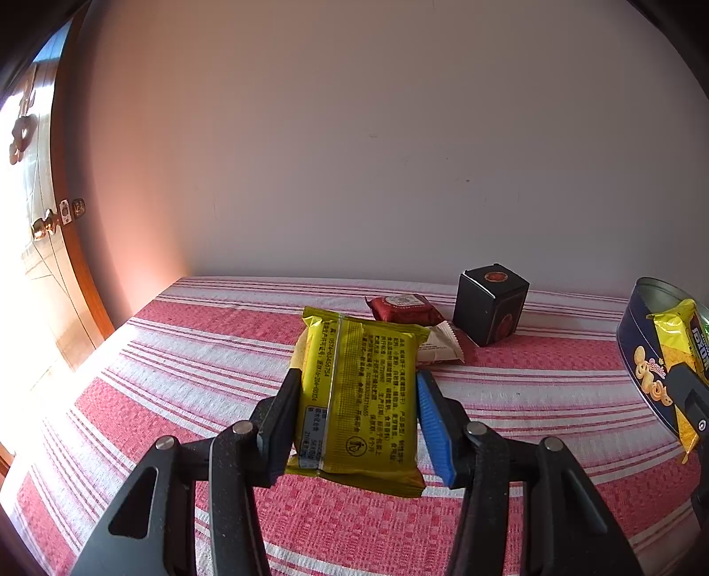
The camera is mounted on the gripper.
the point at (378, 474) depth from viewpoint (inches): 3
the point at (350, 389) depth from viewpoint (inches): 4
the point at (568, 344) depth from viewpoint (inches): 9
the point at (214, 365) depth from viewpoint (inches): 9
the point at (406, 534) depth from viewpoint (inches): 4
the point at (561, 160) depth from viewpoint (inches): 9
